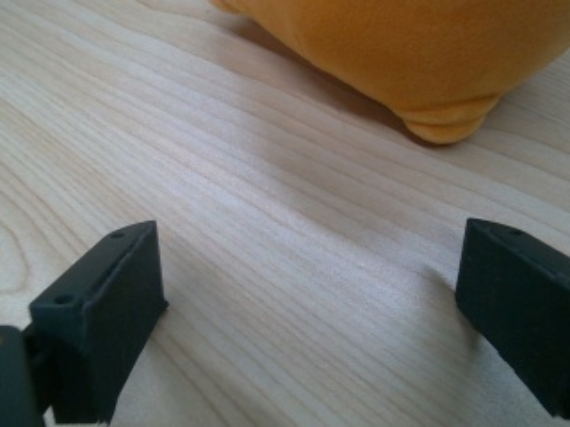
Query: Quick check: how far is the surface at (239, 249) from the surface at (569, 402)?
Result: about 0.077m
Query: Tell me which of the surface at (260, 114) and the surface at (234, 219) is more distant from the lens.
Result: the surface at (260, 114)
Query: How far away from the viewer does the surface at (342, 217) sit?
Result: about 0.114m
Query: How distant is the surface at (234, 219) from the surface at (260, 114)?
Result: about 0.042m
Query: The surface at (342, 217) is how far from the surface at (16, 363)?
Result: about 0.085m
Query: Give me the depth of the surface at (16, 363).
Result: about 0.049m
